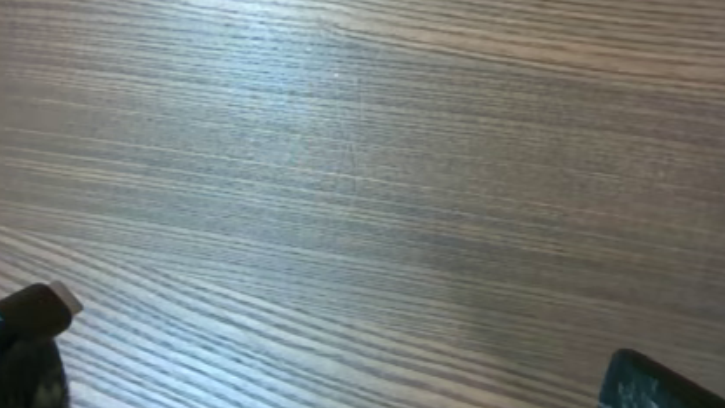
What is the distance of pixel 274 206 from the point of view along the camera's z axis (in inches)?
10.07

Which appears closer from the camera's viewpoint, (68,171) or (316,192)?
(316,192)

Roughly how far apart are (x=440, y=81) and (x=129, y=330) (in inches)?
7.64

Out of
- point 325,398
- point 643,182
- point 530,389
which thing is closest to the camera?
point 643,182

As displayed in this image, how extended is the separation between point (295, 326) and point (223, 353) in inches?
1.57

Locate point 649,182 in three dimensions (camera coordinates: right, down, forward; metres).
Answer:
(0.110, -0.009, 0.220)

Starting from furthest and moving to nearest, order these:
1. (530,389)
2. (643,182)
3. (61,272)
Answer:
(61,272), (530,389), (643,182)

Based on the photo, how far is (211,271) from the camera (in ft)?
0.877

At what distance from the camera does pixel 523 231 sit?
0.233m

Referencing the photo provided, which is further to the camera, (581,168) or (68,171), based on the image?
(68,171)

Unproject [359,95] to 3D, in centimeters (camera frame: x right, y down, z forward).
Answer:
(-0.1, -4.7, 24.0)

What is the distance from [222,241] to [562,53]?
0.552 feet

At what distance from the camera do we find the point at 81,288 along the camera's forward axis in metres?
0.285

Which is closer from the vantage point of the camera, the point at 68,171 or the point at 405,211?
the point at 405,211

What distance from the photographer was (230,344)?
10.65 inches

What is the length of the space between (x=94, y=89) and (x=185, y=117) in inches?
2.01

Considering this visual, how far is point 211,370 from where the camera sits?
275 mm

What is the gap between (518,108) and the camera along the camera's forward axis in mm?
227

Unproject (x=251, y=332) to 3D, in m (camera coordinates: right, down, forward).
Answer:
(-0.052, 0.060, 0.267)

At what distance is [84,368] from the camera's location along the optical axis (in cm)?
29.2

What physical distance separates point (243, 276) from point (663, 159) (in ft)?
0.602

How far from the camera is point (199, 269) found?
0.269 metres

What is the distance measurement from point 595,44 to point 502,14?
0.037 m
